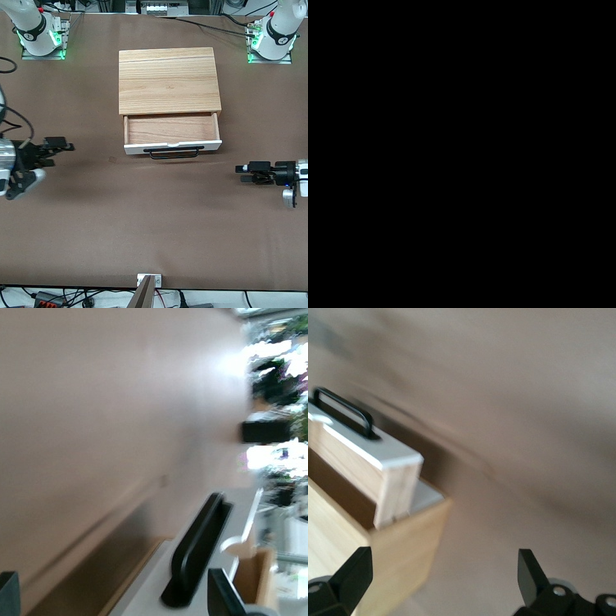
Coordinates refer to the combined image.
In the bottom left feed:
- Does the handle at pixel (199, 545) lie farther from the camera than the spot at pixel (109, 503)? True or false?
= False.
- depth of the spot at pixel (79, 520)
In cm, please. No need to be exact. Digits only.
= 41
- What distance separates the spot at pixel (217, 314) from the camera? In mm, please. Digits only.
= 1049
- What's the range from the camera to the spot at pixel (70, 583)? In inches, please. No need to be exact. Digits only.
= 15
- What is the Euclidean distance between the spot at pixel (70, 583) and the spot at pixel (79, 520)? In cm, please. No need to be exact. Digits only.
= 8
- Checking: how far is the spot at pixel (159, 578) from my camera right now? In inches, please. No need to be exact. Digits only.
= 14
